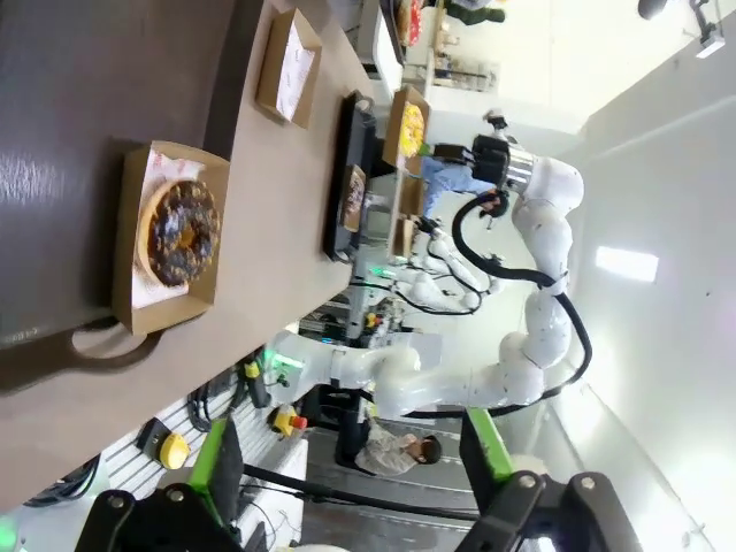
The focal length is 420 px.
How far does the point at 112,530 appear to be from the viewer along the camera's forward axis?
70 mm

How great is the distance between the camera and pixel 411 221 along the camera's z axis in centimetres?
261.3

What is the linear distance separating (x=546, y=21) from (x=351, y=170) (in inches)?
159.77

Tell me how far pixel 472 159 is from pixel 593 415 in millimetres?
3137

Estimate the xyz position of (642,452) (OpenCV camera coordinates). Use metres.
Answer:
(1.844, 1.100, 2.136)

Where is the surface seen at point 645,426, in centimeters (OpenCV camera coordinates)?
(187.5, 93.1, 218.4)

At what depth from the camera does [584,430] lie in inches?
121.73

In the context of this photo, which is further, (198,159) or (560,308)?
(560,308)

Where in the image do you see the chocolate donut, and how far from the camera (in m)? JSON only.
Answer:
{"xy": [177, 230], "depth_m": 0.321}

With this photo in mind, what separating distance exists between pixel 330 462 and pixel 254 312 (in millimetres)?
3879

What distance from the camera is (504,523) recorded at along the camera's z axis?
0.266 ft

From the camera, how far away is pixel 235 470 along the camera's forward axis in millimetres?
116

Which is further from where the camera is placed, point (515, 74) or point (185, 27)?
point (515, 74)

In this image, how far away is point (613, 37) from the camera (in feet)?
10.064

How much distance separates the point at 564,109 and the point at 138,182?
4.602m

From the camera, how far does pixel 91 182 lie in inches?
9.90

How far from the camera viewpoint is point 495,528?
8.0 centimetres

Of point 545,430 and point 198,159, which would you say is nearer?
point 198,159
